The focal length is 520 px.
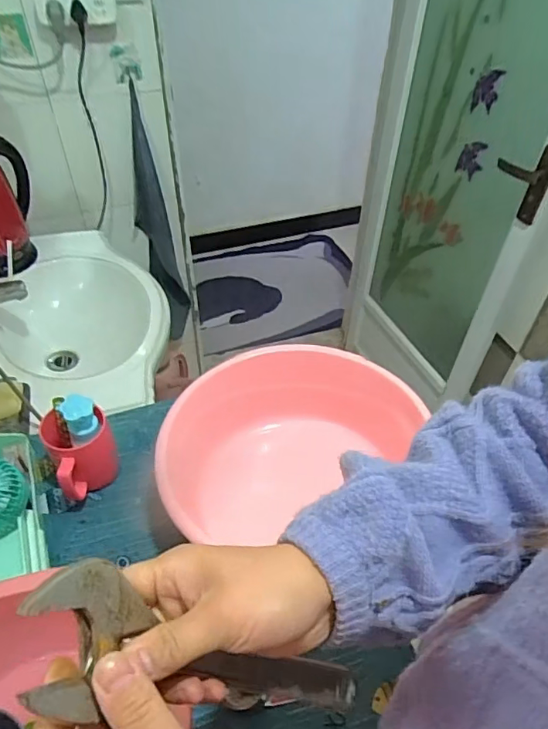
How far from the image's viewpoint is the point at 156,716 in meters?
0.18

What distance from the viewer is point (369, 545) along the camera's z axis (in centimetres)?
24.5

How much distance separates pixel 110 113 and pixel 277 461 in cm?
91.8

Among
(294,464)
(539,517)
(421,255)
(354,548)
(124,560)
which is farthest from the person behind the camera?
(421,255)

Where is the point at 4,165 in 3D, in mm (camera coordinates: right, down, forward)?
(-514, -358, 1074)

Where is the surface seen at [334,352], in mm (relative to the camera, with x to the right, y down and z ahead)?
(81, -6, 707)

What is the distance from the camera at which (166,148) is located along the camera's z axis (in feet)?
4.41

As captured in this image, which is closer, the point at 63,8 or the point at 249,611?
the point at 249,611

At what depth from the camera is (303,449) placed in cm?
73.7

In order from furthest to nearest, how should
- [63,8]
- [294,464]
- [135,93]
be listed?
[135,93] → [63,8] → [294,464]

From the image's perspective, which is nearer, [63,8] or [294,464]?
[294,464]

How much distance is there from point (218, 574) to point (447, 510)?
0.12 meters

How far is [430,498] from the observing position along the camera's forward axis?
0.27m

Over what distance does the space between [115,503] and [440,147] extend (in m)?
1.16

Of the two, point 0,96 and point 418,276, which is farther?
point 418,276

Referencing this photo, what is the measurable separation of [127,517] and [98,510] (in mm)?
41

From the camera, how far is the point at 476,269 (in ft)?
4.64

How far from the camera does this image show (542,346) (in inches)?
51.09

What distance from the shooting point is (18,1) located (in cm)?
106.5

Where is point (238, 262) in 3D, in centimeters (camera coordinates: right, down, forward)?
(-16.1, -42.0, 246.5)

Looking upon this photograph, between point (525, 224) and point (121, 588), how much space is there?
1172mm

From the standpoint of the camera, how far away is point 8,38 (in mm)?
1091

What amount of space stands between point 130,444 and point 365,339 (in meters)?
1.22
